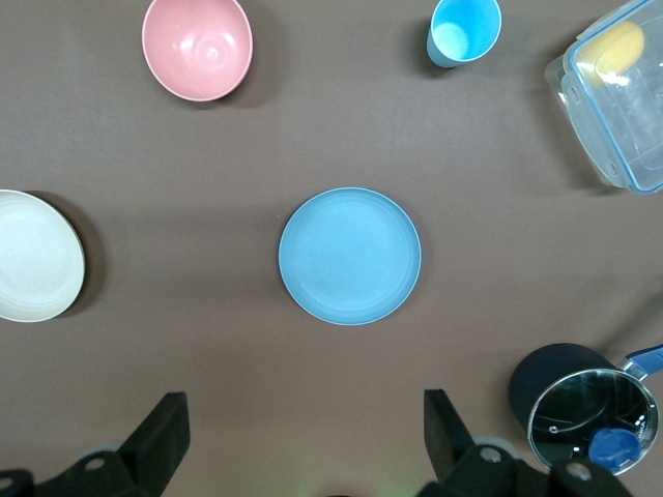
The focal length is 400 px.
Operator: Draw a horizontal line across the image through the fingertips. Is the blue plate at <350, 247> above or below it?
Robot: above
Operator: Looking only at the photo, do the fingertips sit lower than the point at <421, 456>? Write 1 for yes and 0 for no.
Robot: 0
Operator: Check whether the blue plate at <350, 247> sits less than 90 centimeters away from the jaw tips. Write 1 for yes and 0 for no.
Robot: 1
